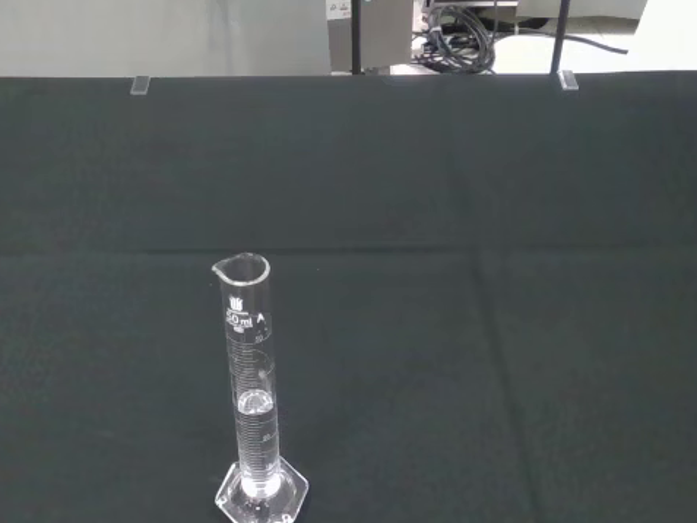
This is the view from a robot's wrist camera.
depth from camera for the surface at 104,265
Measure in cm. approximately 78.6 cm
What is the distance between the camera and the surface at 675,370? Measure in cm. approximately 69.9 cm
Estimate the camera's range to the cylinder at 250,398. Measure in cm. approximately 52.4 cm
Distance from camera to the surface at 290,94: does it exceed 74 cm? yes
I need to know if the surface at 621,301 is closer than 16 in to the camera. no
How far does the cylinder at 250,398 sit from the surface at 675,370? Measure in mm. approximately 357 mm
